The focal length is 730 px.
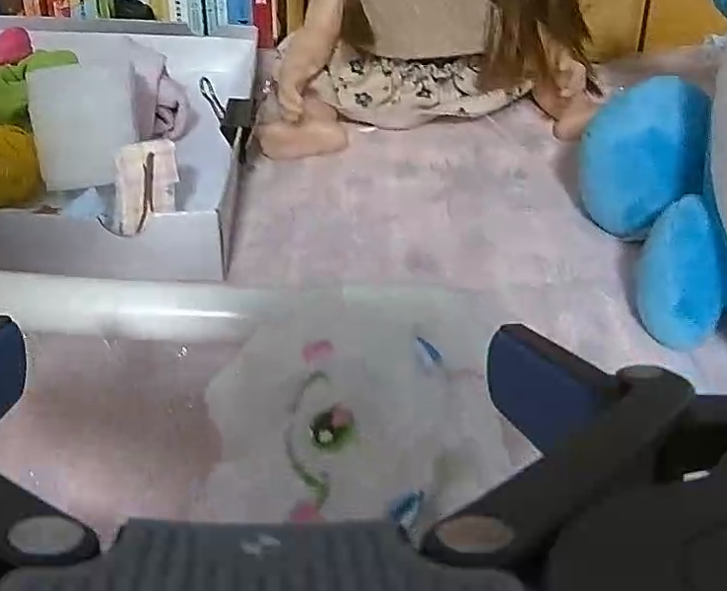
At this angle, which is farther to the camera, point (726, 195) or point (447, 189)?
point (447, 189)

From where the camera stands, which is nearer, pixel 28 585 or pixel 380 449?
pixel 28 585

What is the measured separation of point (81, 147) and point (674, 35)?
1.355 feet

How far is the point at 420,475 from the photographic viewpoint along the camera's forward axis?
174 mm

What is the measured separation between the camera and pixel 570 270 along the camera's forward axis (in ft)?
1.033

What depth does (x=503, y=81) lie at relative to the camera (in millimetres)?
407

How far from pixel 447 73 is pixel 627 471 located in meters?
0.366

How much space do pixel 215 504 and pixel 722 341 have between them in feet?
0.685

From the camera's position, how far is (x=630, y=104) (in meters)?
0.307

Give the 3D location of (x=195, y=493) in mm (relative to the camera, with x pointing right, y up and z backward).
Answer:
(-50, -63, -219)

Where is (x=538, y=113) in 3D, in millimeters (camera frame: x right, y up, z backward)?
(108, 106, -428)

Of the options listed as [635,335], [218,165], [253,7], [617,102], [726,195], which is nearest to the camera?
[726,195]

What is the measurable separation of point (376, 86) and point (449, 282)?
5.81 inches

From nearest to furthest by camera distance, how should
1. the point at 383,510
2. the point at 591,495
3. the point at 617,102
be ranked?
the point at 591,495 < the point at 383,510 < the point at 617,102

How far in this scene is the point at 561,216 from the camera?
0.347 m

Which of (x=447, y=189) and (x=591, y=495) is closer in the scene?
(x=591, y=495)

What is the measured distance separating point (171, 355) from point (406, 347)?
107 millimetres

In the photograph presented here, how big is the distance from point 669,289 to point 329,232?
0.494 ft

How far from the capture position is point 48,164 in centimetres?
29.3

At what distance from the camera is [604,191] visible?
32.0 centimetres

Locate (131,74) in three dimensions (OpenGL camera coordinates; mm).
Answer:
(-101, 95, -298)

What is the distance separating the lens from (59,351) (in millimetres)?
256

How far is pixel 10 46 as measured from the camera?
0.377 meters
